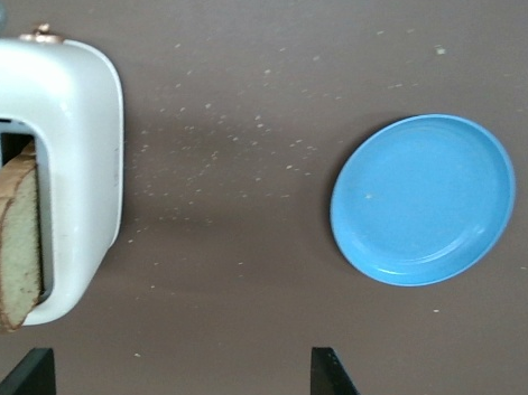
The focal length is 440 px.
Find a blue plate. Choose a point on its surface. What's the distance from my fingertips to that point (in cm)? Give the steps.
Where the fingertips would meet: at (185, 356), depth ≈ 16.4 cm
Blue plate: at (422, 204), depth ≈ 48.6 cm
Ahead = object depth - fingertip depth = 48.6 - 16.4 = 32.2 cm
Right of the fingertips ≈ 24.6 cm
Down from the fingertips ≈ -4.9 cm
Distance = sqrt(ahead^2 + right^2 + down^2) = sqrt(32.2^2 + 24.6^2 + (-4.9)^2) = 40.8 cm
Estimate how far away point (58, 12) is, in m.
0.42
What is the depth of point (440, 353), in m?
0.56
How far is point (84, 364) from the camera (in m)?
0.55
